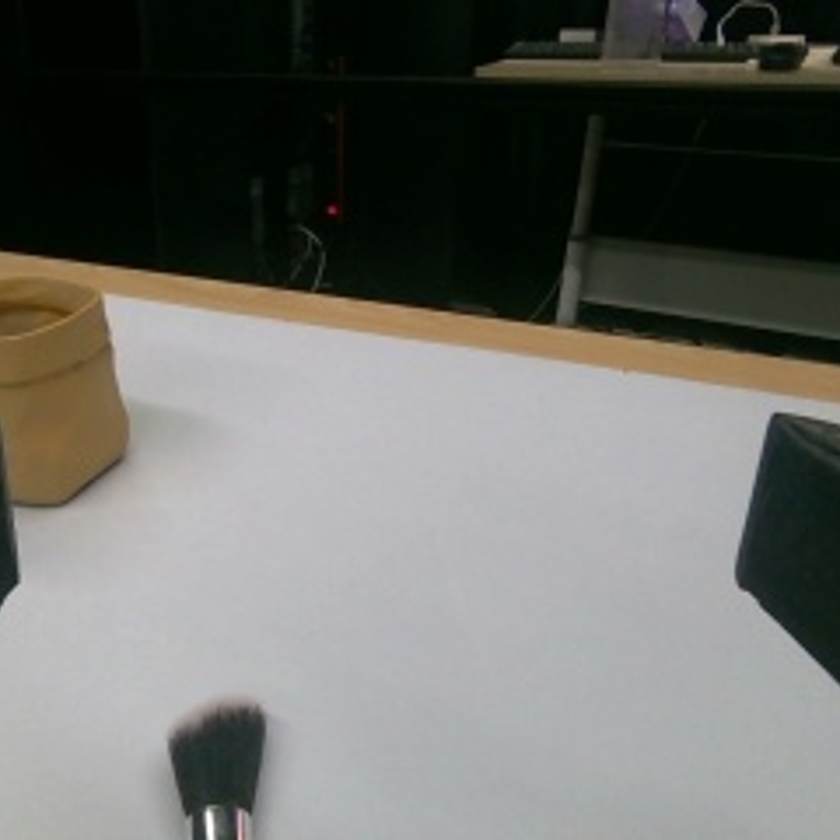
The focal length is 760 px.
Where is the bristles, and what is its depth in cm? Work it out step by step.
Position in the image: (218, 754)
Edge pixels: (173, 759), (260, 754)
Size in the image = √((260 - 173)² + (759 - 754)²) = 87 px
Real size ≈ 2.3 cm
Distance = focal length · real size / size in the image = 760 · 2.3 / 87 = 20.1 cm
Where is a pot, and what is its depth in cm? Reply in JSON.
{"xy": [26, 397], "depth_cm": 29.1}
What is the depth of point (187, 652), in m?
0.245
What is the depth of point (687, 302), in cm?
157.1
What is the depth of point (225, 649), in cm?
24.5
